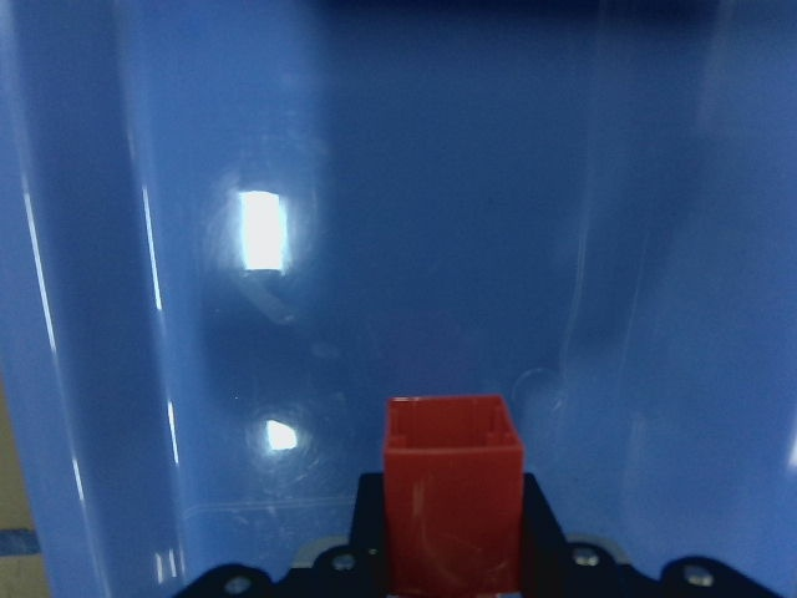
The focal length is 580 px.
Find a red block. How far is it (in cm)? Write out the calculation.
Location: (452, 447)
Edge pixels: (385, 497), (521, 497)
Span in the image = 521 - 385 = 136 px
Real span ≈ 3.1 cm
Depth = focal length * real span / span in the image = 580 * 3.1 / 136 = 13.2 cm
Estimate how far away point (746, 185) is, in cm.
16.8
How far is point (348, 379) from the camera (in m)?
0.171
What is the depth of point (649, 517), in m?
0.203
